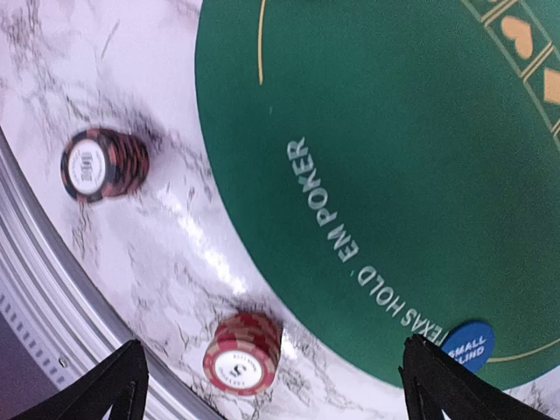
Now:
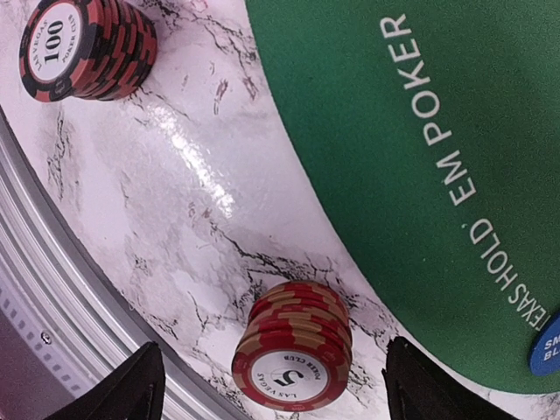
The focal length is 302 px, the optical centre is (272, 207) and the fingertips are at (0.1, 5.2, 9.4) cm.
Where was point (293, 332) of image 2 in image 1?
[237, 341]
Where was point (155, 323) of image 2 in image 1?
[152, 344]
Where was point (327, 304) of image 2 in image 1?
[261, 325]
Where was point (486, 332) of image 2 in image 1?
[388, 345]
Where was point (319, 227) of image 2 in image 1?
[256, 278]
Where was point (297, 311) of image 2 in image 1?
[240, 328]
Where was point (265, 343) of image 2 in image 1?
[221, 347]
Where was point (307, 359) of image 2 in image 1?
[247, 357]
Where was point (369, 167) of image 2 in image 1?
[283, 240]
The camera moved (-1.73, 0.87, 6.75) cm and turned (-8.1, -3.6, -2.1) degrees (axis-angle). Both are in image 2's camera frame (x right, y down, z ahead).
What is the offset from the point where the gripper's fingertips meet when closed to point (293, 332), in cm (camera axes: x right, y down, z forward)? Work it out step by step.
In image 1: (237, 341)
Lens distortion: too large to triangulate
Estimated depth ≈ 8.5 cm
Right of the camera ≈ 0.6 cm
Down from the camera ≈ 3.7 cm
Offset = (right, down, depth) - fingertips = (0.6, 3.7, 8.5) - (0.1, 5.2, 9.4) = (0.5, -1.5, -0.9) cm
Would closing now pinch that exact spot? maybe
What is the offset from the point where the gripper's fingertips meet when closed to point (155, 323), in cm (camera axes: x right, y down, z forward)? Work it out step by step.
In image 1: (152, 344)
Lens distortion: too large to triangulate
Estimated depth ≈ 13.4 cm
Right of the camera ≈ -5.8 cm
Down from the camera ≈ 5.7 cm
Offset = (right, down, depth) - fingertips = (-5.8, 5.7, 13.4) - (0.1, 5.2, 9.4) = (-5.9, 0.5, 4.0) cm
Would closing now pinch that exact spot? no
